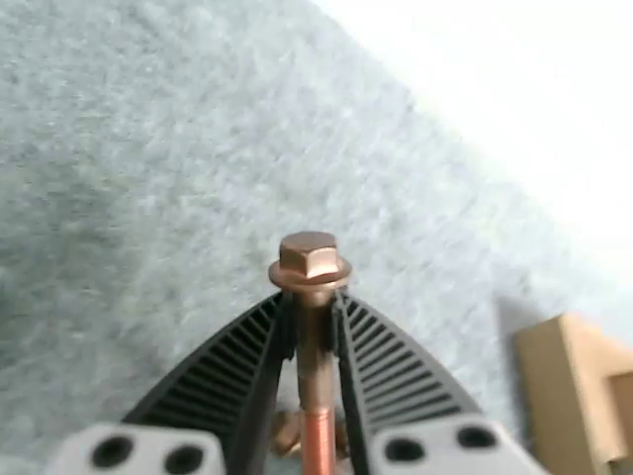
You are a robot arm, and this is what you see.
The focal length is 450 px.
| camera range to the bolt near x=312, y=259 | 0.115 m |
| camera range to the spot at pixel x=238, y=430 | 0.082 m |
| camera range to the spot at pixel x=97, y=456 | 0.072 m |
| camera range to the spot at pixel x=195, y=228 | 0.210 m |
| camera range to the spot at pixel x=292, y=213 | 0.254 m |
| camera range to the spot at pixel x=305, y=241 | 0.120 m |
